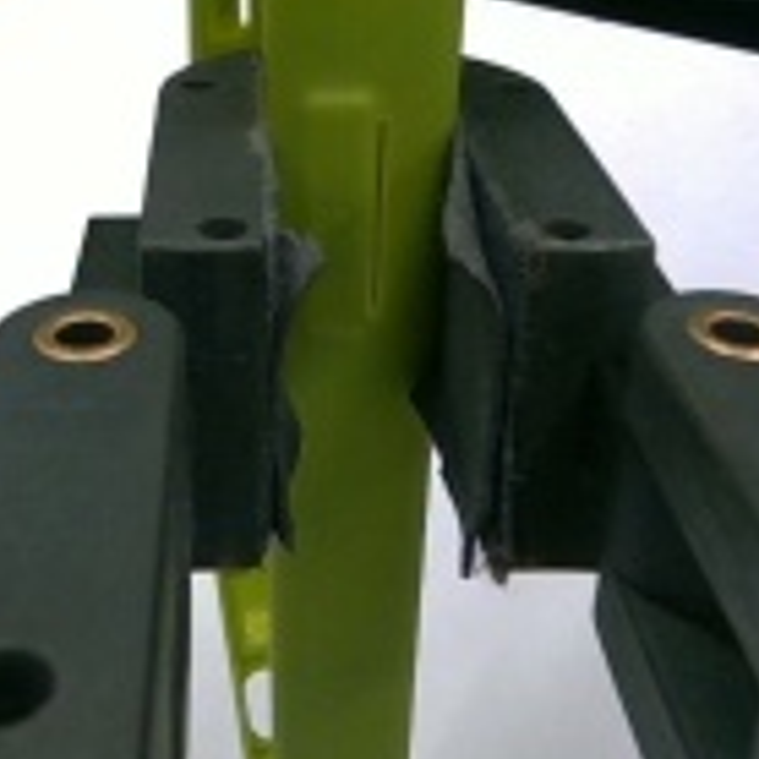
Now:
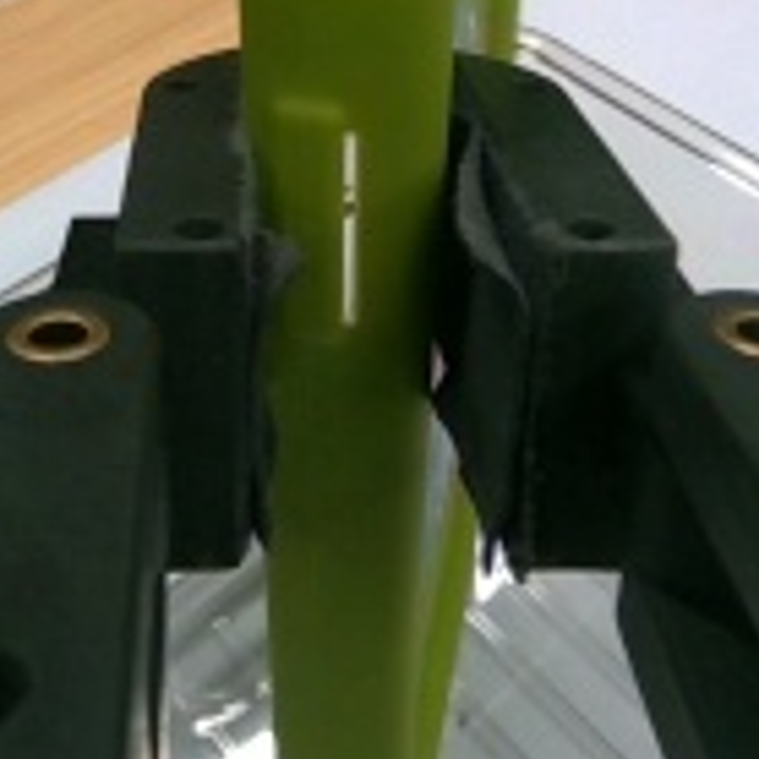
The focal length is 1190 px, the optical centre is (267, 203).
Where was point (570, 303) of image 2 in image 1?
on the gripper
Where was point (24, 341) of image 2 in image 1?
on the gripper
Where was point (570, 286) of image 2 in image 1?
on the gripper
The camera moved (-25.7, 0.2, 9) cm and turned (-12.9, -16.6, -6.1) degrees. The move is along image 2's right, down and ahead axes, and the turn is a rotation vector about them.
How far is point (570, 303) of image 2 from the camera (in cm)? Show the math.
Match in image 1: it moves with the camera, so can't triangulate
Depth by eye ≈ 8.0 cm
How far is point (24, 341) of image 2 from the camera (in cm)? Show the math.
Match in image 1: it moves with the camera, so can't triangulate
Depth by eye ≈ 7.5 cm
